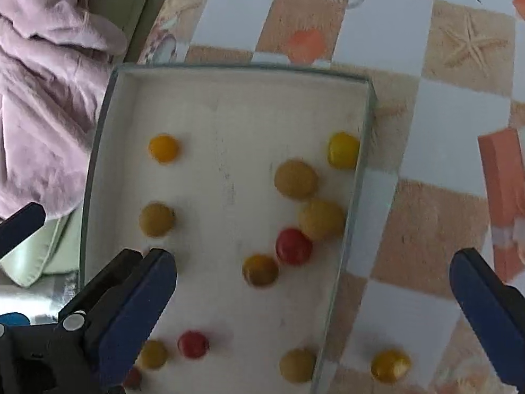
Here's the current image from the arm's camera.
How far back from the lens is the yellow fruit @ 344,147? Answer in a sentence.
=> I'd say 18.8 cm.
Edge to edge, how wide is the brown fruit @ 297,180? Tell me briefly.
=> Just about 2.6 cm.
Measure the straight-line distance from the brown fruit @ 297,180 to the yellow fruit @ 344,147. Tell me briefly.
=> About 3.3 cm, straight-line.
